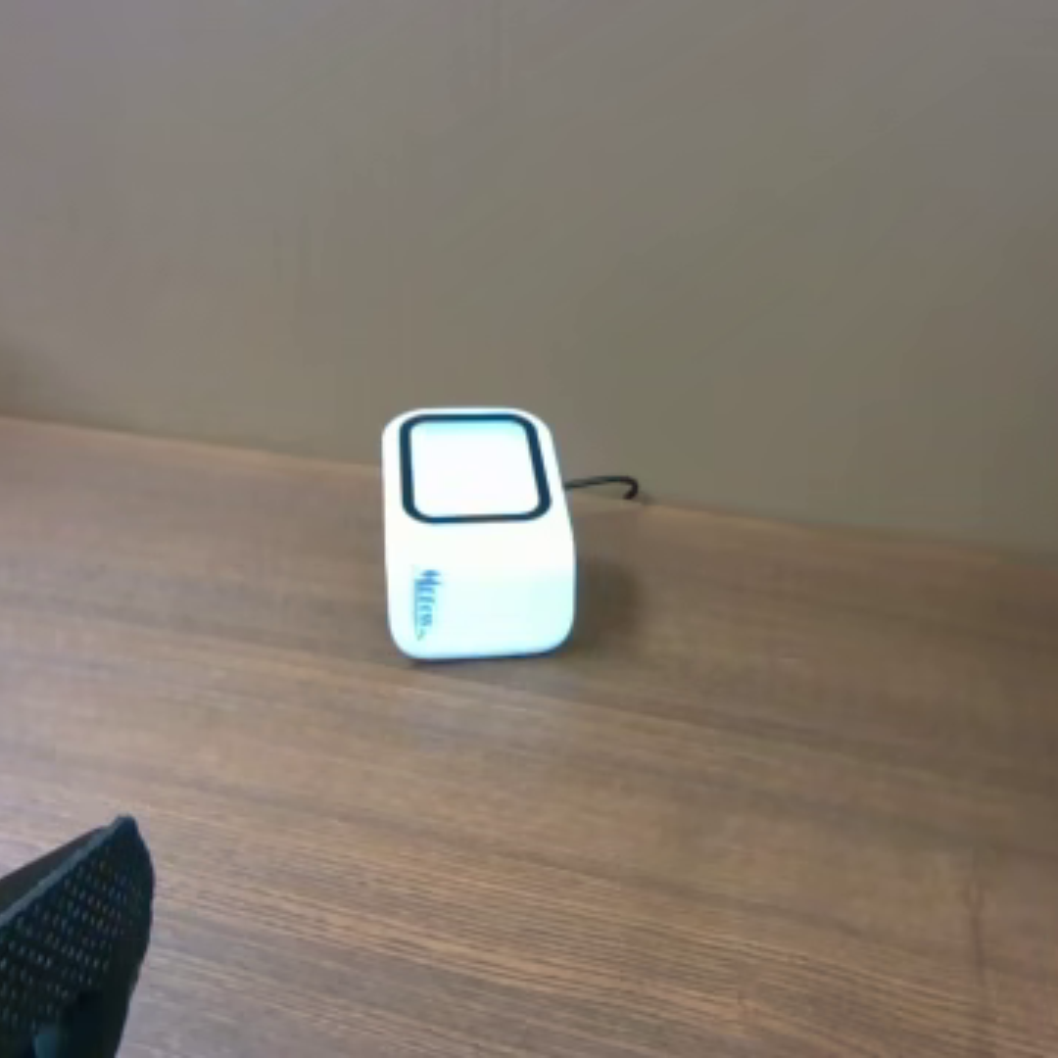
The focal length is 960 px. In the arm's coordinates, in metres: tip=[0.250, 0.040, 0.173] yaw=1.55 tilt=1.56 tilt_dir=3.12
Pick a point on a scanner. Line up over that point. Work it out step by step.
Scanner: at (480, 530)
Going straight down, the gripper lands: below the picture
Gap right in the picture ≈ -0.054 m
Gap up in the picture ≈ 0.334 m
Picture right, in the arm's axes = (cos(yaw), sin(yaw)) = (cos(1.55), sin(1.55)) = (0.021, 1.000)
Picture up, in the arm's axes = (-sin(yaw), cos(yaw)) = (-1.000, 0.021)
Move = gap right · picture right + gap up · picture up = -0.054 · (0.021, 1.000) + 0.334 · (-1.000, 0.021) = (-0.335, -0.047) m
Goal = tip + move = (0.250, 0.040) + (-0.335, -0.047) = (-0.085, -0.007) m
Length of the move = √((-0.335)² + (-0.047)²) = 0.338 m
Lined up before moving (within 0.02 m)? 0.338 ≥ 0.02, so no
